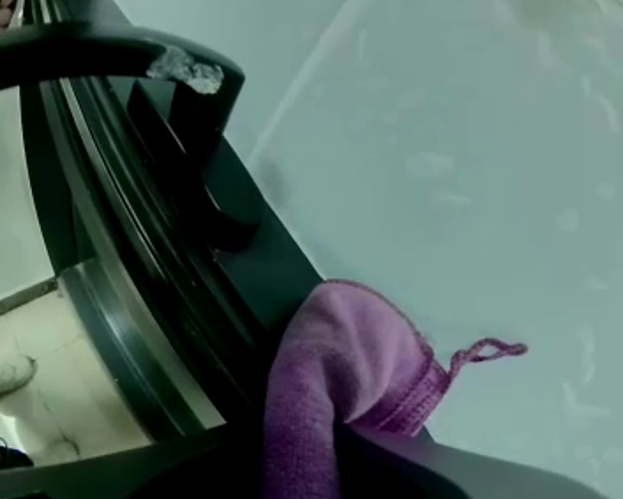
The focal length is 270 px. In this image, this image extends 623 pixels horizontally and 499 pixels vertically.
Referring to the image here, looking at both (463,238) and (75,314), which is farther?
(75,314)

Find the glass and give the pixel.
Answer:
[544, 104]

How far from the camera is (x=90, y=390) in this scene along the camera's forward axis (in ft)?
2.07

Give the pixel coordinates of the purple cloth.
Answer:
(325,424)

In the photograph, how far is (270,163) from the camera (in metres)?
0.15

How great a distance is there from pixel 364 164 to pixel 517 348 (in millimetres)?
108

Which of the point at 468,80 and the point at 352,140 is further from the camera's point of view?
the point at 352,140

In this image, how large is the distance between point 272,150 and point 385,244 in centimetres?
8.2

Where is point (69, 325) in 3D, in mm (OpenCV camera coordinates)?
(-806, 222, 682)

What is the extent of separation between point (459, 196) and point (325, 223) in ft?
0.22

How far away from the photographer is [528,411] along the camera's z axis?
0.312 feet

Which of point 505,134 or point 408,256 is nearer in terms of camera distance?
point 505,134

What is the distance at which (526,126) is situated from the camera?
77 mm

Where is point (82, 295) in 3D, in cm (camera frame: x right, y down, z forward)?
(-78.6, 13.1, 73.9)

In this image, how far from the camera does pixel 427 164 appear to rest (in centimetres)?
10.3

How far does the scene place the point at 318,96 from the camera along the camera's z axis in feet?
0.40

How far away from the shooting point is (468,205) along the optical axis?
9.7 cm

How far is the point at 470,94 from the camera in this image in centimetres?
8.6

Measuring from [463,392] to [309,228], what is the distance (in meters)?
0.12
